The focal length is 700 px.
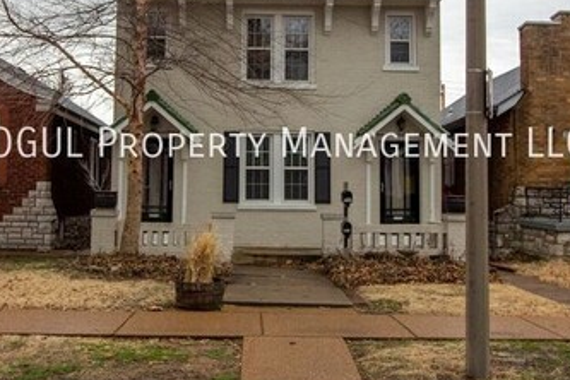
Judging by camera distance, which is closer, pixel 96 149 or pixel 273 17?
pixel 273 17

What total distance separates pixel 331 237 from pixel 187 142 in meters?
4.17

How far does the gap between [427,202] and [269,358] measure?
1068 cm

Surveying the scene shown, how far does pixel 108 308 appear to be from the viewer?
9.47m

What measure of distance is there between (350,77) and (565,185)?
6.12 meters

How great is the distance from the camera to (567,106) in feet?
59.0

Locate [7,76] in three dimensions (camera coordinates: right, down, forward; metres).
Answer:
(-6.43, -2.64, 16.06)

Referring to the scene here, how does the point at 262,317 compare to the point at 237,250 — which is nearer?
the point at 262,317

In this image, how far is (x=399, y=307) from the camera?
10.1 m

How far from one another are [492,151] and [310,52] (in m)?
5.95

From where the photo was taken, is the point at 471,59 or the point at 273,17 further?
the point at 273,17

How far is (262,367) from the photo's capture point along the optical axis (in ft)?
22.4

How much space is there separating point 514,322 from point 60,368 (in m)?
5.69

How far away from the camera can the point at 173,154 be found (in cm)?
1673

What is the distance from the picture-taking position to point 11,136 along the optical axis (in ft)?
56.0

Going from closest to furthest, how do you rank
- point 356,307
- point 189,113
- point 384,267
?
point 356,307 → point 384,267 → point 189,113

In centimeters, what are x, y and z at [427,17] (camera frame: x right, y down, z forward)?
(345, -418, 1691)

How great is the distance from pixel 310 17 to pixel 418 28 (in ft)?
8.71

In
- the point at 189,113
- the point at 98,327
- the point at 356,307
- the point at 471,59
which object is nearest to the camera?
the point at 471,59

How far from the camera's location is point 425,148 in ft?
55.5

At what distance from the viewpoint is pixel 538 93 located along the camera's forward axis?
1793cm

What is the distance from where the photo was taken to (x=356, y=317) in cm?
931

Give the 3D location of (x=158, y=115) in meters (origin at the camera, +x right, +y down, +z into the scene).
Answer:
(-2.97, -1.75, 16.37)
